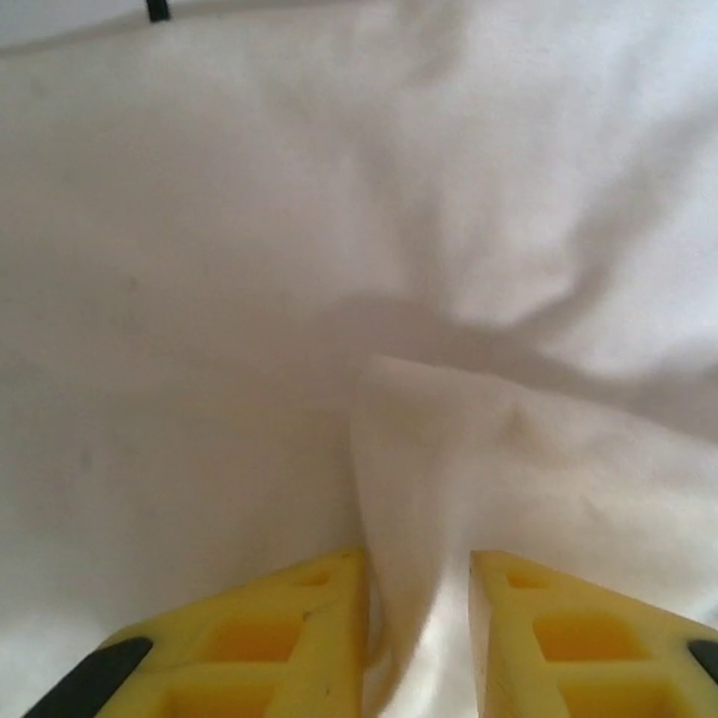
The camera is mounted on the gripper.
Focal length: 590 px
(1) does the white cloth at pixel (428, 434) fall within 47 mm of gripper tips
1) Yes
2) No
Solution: 1
